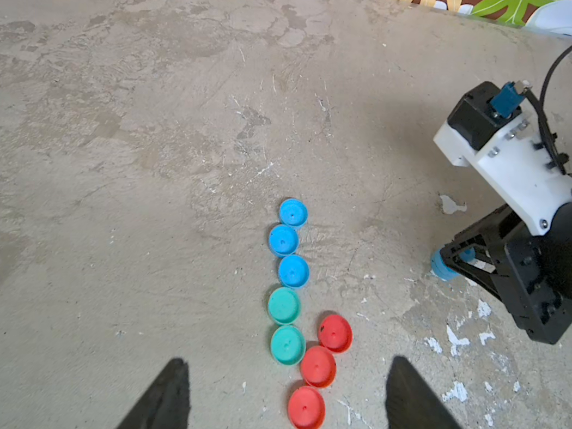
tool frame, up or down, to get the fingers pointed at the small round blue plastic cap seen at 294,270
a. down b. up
a. down
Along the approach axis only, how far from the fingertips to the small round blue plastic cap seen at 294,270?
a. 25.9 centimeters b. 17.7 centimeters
b. 17.7 centimeters
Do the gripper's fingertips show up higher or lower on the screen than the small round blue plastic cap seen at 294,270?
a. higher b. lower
b. lower
